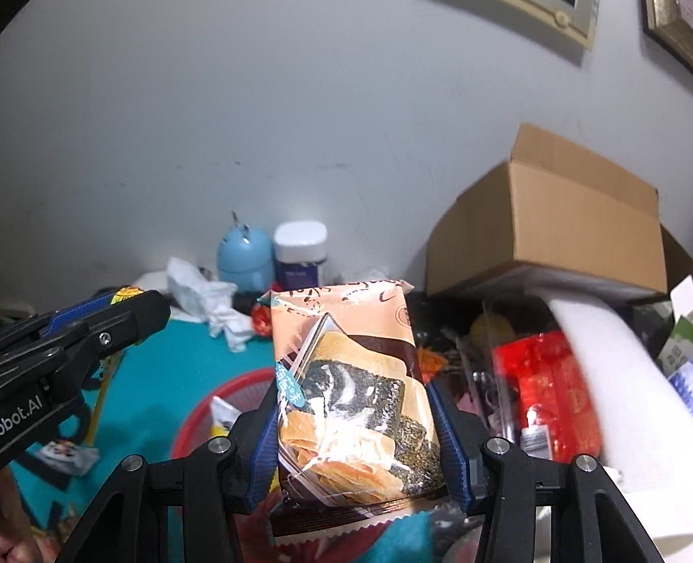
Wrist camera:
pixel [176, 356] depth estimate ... 341 mm.
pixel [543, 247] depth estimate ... 203 mm.
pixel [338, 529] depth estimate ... 72 mm.
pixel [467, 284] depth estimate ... 300 mm.
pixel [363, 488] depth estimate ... 78 mm.
